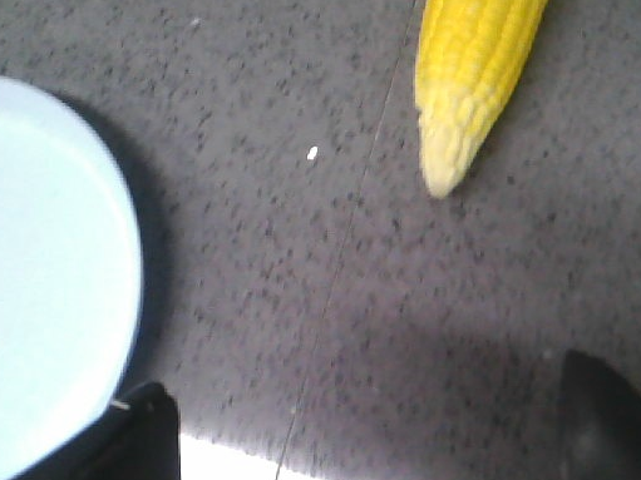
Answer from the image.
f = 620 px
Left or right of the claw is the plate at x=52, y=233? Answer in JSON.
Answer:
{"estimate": "left"}
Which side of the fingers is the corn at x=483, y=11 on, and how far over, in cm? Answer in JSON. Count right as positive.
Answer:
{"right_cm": 4.1}
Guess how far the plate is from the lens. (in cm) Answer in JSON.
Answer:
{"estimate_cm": 26.8}
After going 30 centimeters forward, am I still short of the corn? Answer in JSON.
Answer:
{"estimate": false}
